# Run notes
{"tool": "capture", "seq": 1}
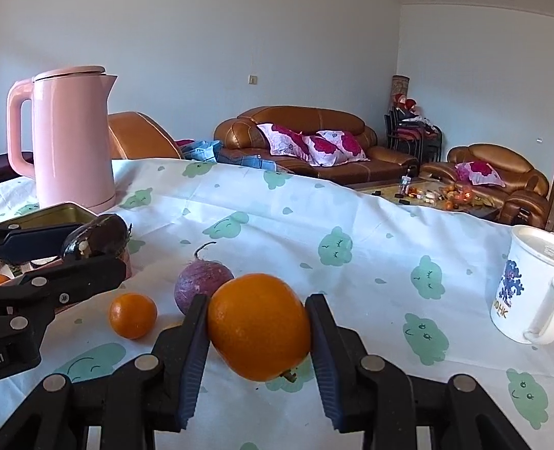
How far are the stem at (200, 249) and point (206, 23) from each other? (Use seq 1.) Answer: 276.4 centimeters
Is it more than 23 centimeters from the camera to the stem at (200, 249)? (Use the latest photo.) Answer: yes
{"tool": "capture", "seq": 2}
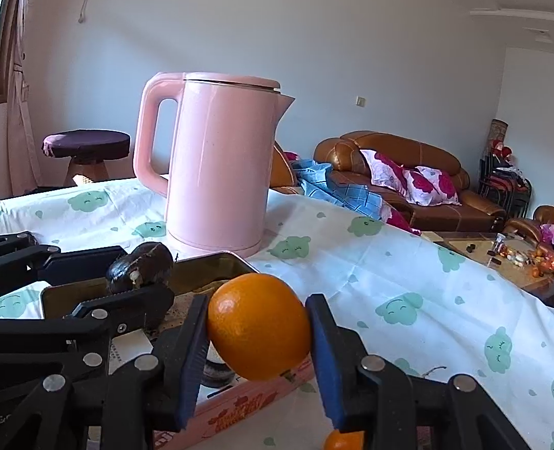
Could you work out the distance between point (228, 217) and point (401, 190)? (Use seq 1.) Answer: 166.1 centimeters
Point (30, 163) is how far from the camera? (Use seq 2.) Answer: 169.8 centimeters
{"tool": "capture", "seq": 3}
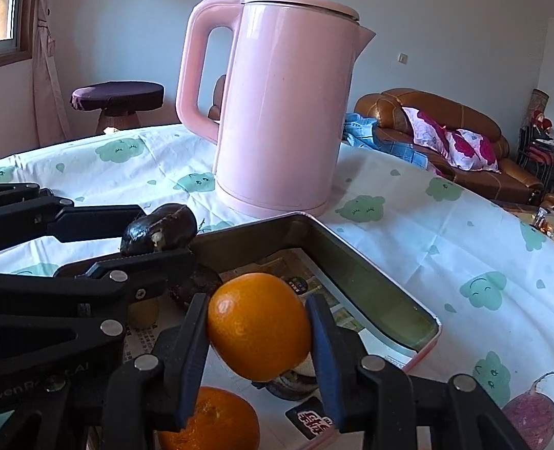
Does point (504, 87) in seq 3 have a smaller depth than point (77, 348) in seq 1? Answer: no
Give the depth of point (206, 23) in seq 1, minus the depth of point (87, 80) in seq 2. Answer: 48.8 centimeters
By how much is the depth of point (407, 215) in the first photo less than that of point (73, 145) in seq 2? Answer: 117.4 centimeters
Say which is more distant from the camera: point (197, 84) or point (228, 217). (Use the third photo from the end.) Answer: point (197, 84)
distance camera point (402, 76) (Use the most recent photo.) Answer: 250.6 centimeters
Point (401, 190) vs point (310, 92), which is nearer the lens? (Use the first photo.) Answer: point (401, 190)
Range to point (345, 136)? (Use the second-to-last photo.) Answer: 277.2 centimeters
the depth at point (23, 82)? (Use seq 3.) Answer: 135.0 centimeters
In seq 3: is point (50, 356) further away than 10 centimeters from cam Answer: no
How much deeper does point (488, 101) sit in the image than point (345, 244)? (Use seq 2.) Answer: 300.2 centimeters
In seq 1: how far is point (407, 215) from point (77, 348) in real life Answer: 39.4 centimeters
